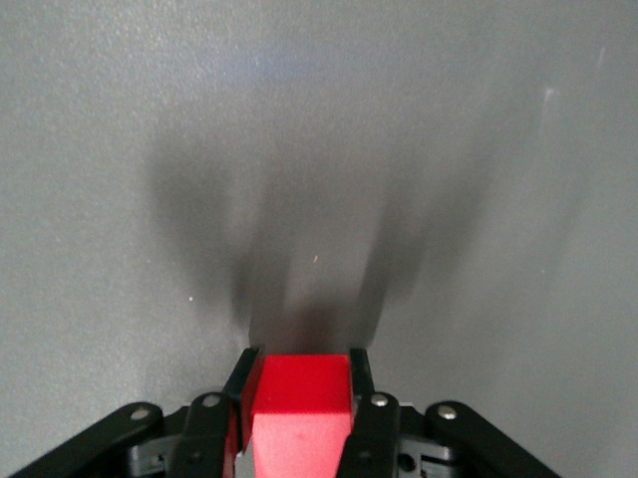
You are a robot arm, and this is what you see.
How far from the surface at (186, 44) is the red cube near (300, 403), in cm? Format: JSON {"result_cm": 11.6}
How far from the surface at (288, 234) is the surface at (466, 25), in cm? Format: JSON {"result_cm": 9.4}
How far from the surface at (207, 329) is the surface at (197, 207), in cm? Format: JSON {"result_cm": 4.6}
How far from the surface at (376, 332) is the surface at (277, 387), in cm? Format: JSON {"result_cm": 4.9}
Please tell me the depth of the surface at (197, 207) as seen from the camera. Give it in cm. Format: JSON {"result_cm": 13.2}
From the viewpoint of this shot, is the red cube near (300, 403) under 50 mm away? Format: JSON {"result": false}
